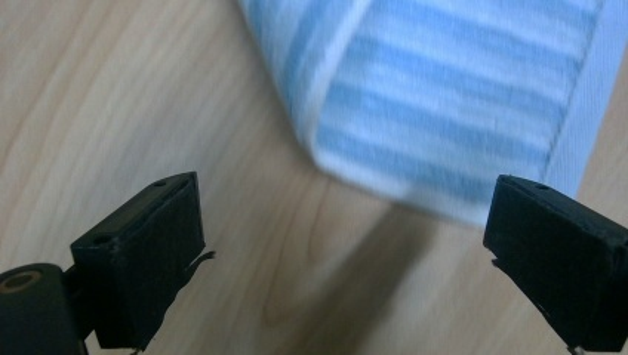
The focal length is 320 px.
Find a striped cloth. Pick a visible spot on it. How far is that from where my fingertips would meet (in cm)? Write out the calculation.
Where the fingertips would meet: at (341, 199), depth ~ 11.4 cm
Striped cloth: at (443, 96), depth ~ 12.5 cm
Ahead = object depth - fingertip depth = 12.5 - 11.4 = 1.1 cm
Right of the fingertips ~ 4.1 cm
Down from the fingertips ~ -3.9 cm
Distance = sqrt(ahead**2 + right**2 + down**2) = sqrt(1.1**2 + 4.1**2 + (-3.9)**2) = 5.8 cm
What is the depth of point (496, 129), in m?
0.125
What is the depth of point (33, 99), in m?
0.124
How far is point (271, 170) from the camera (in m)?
0.125
